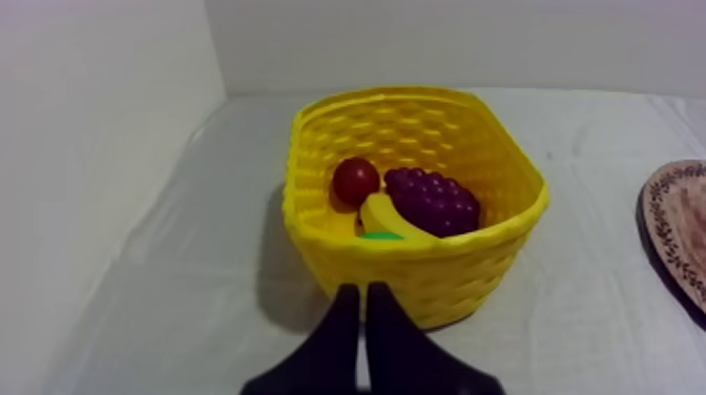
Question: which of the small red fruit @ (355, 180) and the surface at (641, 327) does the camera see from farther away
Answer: small red fruit @ (355, 180)

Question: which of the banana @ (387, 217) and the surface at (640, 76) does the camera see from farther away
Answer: surface at (640, 76)

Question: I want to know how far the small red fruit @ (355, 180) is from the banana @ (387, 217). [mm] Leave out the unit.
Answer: 69

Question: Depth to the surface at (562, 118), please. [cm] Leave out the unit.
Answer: 55.1

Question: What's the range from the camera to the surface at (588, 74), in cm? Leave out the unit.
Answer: 61.8

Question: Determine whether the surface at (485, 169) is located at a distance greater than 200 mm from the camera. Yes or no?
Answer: yes

